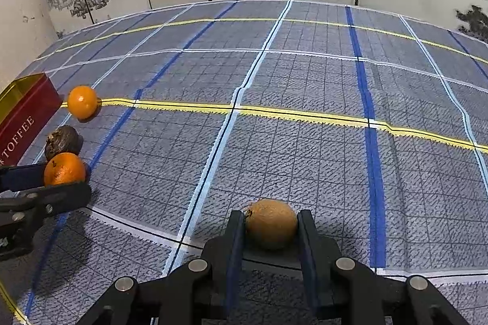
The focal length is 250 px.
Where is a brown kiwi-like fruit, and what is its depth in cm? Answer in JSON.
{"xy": [270, 220], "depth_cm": 10.8}
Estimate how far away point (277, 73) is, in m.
0.222
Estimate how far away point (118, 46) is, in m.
0.324
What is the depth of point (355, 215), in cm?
12.9
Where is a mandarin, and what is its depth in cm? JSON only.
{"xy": [83, 99], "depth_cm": 18.5}
